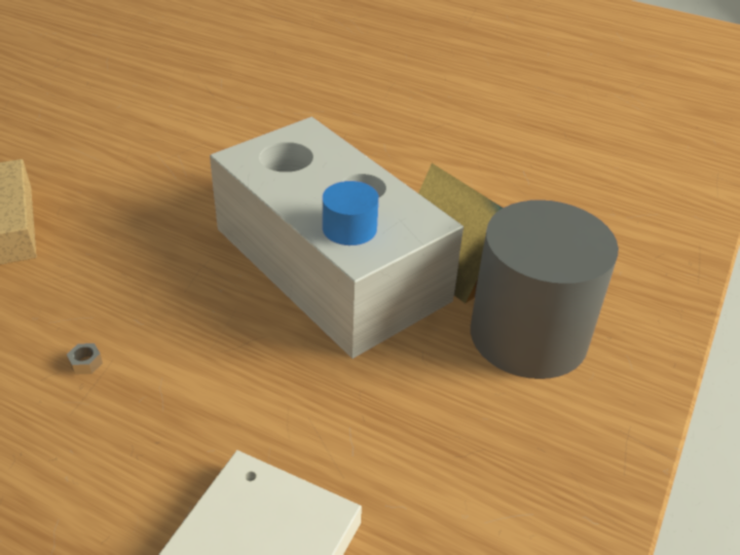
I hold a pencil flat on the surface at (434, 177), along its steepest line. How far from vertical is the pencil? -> ~27 degrees
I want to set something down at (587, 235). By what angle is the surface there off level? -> ~0 degrees
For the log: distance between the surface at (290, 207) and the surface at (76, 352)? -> ~11.7 cm
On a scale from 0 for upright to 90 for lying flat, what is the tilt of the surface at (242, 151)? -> ~90 degrees
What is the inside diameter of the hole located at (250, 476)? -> ~0.5 cm
